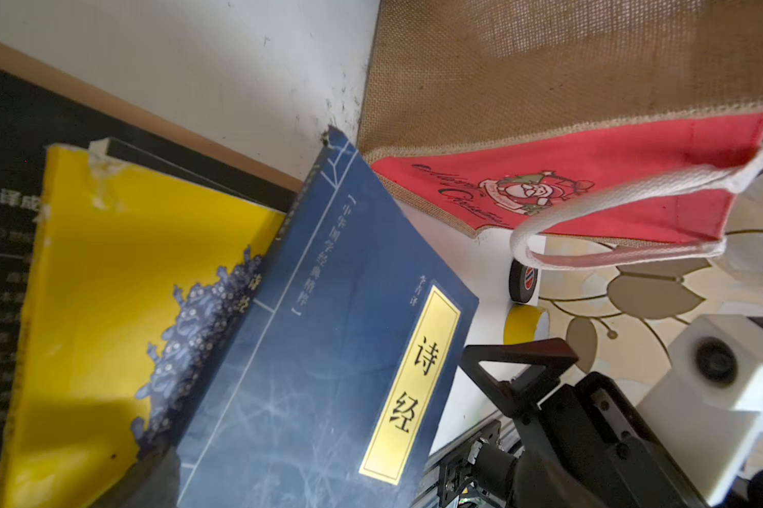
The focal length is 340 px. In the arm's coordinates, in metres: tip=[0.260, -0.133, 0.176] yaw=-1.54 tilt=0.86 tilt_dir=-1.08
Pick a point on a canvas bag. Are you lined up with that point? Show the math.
Canvas bag: pixel (555, 85)
Spot straight below the gripper: (269, 414)
Gap right in the picture ≈ 0.193 m
Gap up in the picture ≈ 0.145 m
Picture right, in the arm's axes = (cos(yaw), sin(yaw)) = (cos(-1.54), sin(-1.54)) = (0.031, -1.000)
Picture up, in the arm's axes = (-sin(yaw), cos(yaw)) = (1.000, 0.031)
Move = gap right · picture right + gap up · picture up = 0.193 · (0.031, -1.000) + 0.145 · (1.000, 0.031) = (0.151, -0.189) m
Goal = tip + move = (0.260, -0.133) + (0.151, -0.189) = (0.411, -0.322) m
Length of the move = √(0.151² + (-0.189)²) = 0.242 m
Lined up (within 0.02 m)? 0.242 ≥ 0.02, so no
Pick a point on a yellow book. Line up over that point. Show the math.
Yellow book: pixel (142, 238)
Spot straight below the gripper: (269, 414)
Gap right in the picture ≈ -0.036 m
Gap up in the picture ≈ 0.060 m
Picture right, in the arm's axes = (cos(yaw), sin(yaw)) = (cos(-1.54), sin(-1.54)) = (0.031, -1.000)
Picture up, in the arm's axes = (-sin(yaw), cos(yaw)) = (1.000, 0.031)
Move = gap right · picture right + gap up · picture up = -0.036 · (0.031, -1.000) + 0.060 · (1.000, 0.031) = (0.059, 0.038) m
Goal = tip + move = (0.260, -0.133) + (0.059, 0.038) = (0.319, -0.095) m
Length of the move = √(0.059² + 0.038²) = 0.070 m
Lined up already (within 0.02 m)? 0.070 ≥ 0.02, so no
